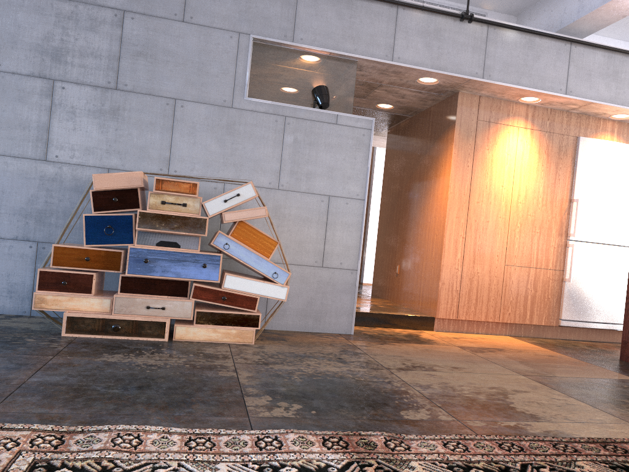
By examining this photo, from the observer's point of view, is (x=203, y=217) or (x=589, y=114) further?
(x=589, y=114)

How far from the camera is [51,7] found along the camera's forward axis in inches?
182

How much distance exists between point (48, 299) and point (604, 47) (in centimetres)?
593

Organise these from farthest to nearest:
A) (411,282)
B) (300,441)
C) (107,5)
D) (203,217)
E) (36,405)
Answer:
(411,282), (107,5), (203,217), (36,405), (300,441)

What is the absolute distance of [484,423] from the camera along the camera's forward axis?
2.87 meters

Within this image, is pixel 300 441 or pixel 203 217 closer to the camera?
pixel 300 441

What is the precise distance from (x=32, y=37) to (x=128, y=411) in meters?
3.66

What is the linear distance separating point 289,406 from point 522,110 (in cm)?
488

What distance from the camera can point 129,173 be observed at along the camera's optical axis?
163 inches

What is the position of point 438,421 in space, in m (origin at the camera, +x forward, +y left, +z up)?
(2.81, -0.52, -0.90)

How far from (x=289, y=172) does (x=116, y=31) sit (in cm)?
193

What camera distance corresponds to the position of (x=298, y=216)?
5.20 meters

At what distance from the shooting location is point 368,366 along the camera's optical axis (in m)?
3.97

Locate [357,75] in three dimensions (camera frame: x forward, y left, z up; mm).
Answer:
(5907, -217, 1867)

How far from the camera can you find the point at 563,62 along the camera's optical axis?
5874 millimetres

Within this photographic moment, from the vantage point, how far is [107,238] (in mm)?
4156

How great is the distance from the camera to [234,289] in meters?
4.35

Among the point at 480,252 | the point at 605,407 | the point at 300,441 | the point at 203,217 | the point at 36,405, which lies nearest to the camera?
the point at 300,441

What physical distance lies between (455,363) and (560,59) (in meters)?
3.61

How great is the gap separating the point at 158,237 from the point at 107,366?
126 centimetres

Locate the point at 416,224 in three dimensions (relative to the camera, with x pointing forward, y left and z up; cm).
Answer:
(694, -100, 30)

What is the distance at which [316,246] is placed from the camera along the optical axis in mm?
5254

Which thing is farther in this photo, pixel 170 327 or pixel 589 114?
pixel 589 114
